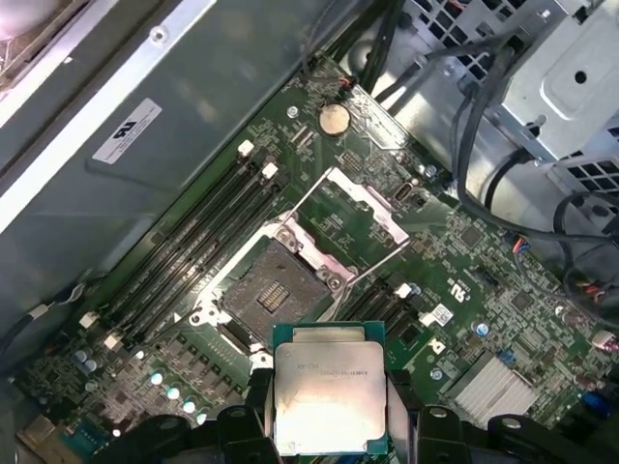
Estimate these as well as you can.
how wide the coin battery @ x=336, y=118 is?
0.8 in

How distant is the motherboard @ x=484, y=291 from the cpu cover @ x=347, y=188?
4.7 in

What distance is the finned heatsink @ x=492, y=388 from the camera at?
10.2 in

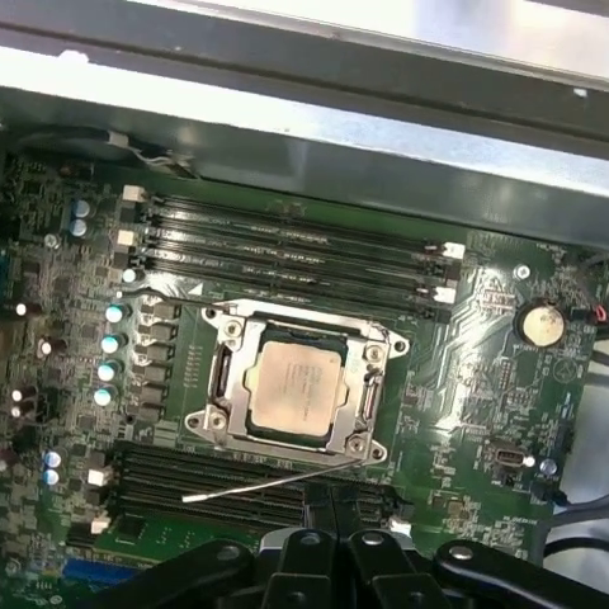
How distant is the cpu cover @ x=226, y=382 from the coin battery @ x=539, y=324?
6.1 in

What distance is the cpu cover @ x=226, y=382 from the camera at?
9.7 in

